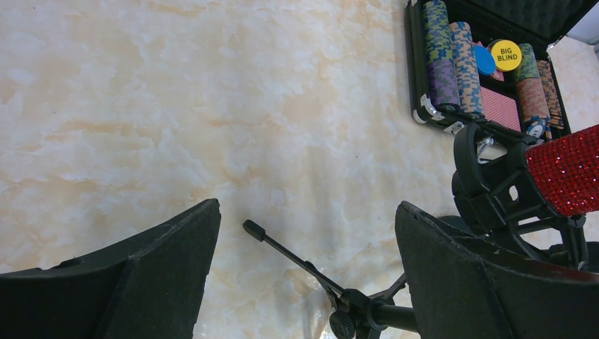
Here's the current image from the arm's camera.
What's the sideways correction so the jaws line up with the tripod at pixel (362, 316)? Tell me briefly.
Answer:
Best guess: 4.3 centimetres to the right.
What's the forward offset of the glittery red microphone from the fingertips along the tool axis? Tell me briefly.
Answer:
1.6 centimetres along the approach axis.
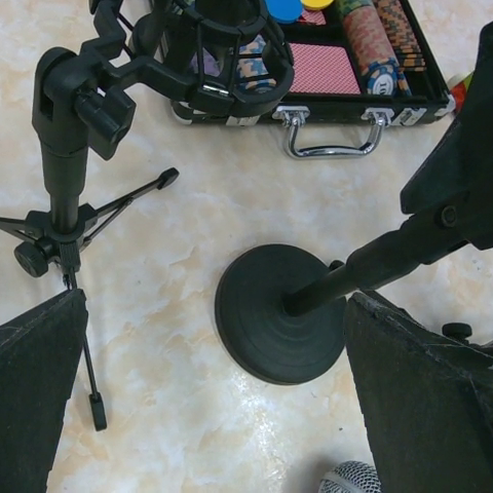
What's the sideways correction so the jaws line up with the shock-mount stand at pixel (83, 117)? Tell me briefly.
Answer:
Best guess: 4.2 centimetres to the left.
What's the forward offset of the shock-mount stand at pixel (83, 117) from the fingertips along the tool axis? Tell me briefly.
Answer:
4.5 centimetres along the approach axis.
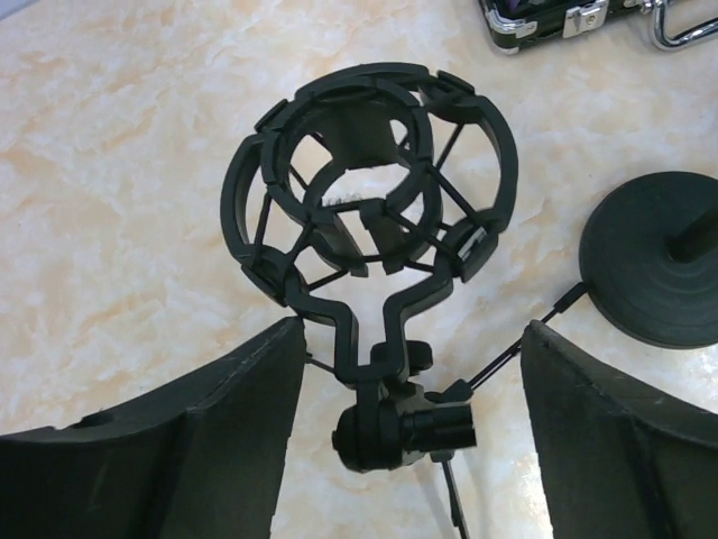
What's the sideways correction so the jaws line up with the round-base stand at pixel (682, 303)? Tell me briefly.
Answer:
Best guess: 16.0 centimetres to the right.
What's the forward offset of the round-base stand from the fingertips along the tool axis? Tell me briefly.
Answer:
8.5 centimetres along the approach axis.
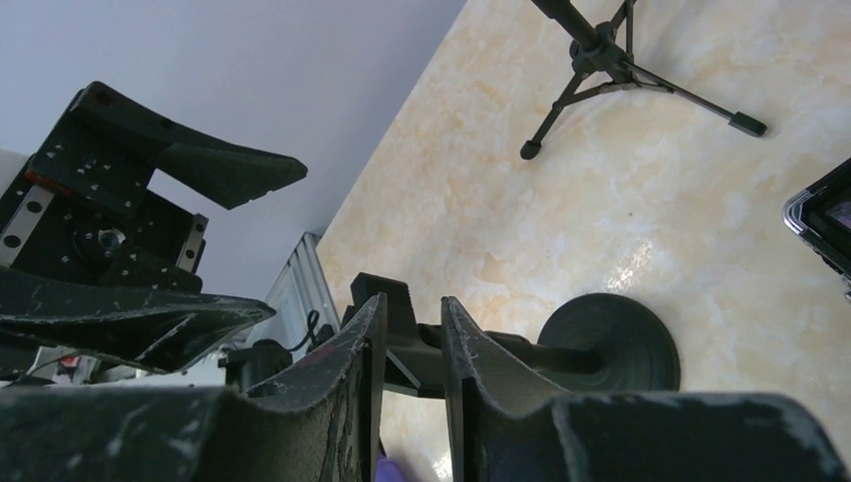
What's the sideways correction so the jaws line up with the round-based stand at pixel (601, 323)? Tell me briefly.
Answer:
Best guess: 13.8 centimetres to the right.
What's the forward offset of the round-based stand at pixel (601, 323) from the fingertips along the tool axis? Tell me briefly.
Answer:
8.5 centimetres along the approach axis.
